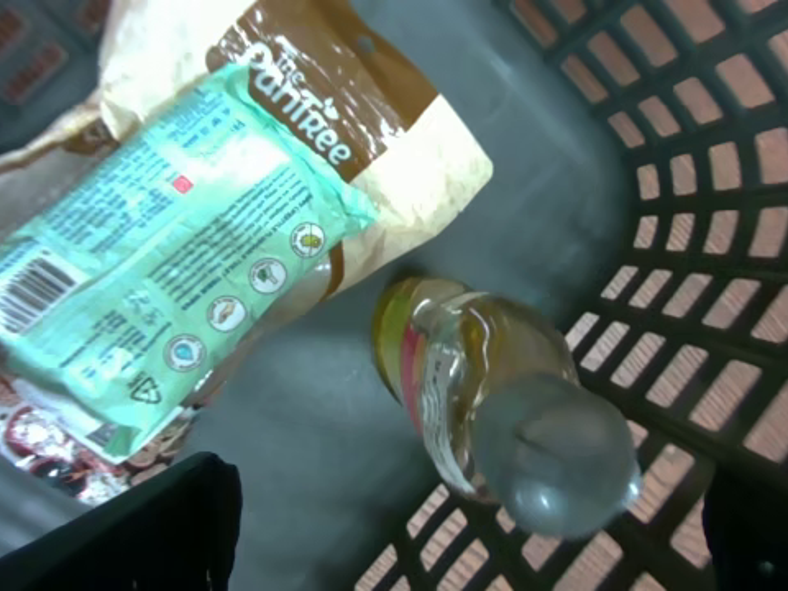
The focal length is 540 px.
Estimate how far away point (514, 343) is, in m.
0.132
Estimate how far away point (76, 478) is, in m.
0.215
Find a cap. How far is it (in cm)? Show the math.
Position in the image: (552, 445)
Edge pixels: (503, 386), (610, 520)
Size in the image = √((610 - 503)² + (520 - 386)²) = 171 px
True size ≈ 3.4 cm
Distance from the camera = focal length × true size / size in the image = 540 × 3.4 / 171 = 10.7 cm
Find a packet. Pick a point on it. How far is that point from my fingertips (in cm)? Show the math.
Where the fingertips would meet: at (459, 485), depth ≈ 9.5 cm
Packet: at (125, 288), depth ≈ 17.7 cm
Ahead = object depth - fingertip depth = 17.7 - 9.5 = 8.2 cm
Right of the fingertips ≈ -11.3 cm
Down from the fingertips ≈ -3.7 cm
Straight-line distance = √(ahead² + right² + down²) = √(8.2² + (-11.3)² + (-3.7)²) = 14.4 cm
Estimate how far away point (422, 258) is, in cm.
26.1
